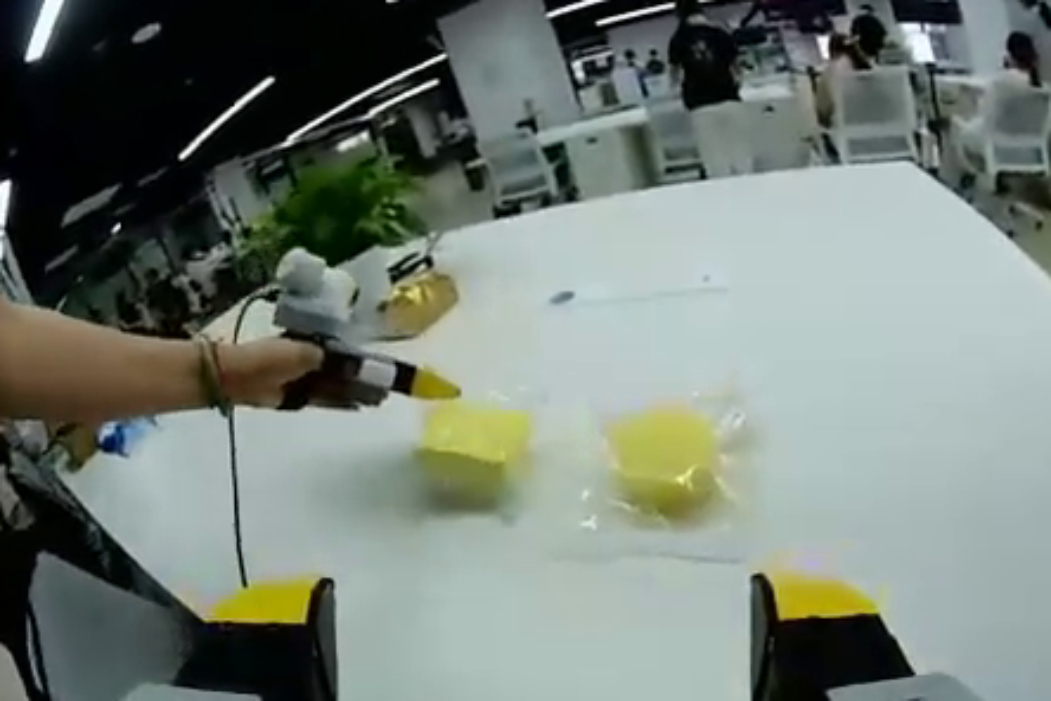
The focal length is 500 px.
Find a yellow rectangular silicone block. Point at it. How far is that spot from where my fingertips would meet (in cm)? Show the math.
Where the fingertips would meet: pixel (582, 567), depth ~ 12.8 cm
Yellow rectangular silicone block: pixel (666, 455), depth ~ 33.7 cm
Ahead = object depth - fingertip depth = 33.7 - 12.8 = 20.9 cm
Right of the fingertips ~ 7.6 cm
Down from the fingertips ~ 0.9 cm
Distance = sqrt(ahead**2 + right**2 + down**2) = sqrt(20.9**2 + 7.6**2 + 0.9**2) = 22.3 cm
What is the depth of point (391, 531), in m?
0.410
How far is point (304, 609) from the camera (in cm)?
8.7
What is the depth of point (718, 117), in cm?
253.0
